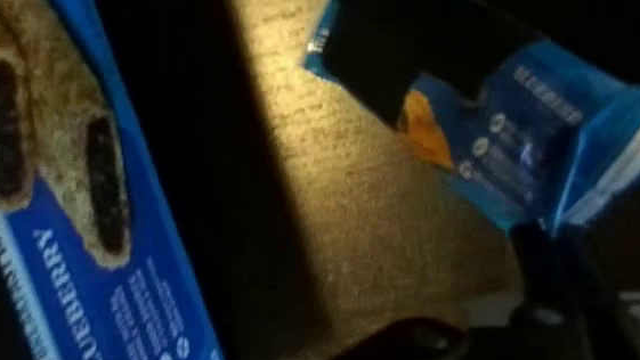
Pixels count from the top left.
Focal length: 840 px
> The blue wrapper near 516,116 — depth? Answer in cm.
I'd estimate 16.5 centimetres.
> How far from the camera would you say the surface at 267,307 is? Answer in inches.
Roughly 12.0 inches.
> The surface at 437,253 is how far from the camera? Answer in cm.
27.8 centimetres or so.
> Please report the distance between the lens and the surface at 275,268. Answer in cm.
Its depth is about 29.8 centimetres.
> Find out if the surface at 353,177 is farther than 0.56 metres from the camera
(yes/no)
no
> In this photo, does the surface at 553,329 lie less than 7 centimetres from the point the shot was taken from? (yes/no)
no
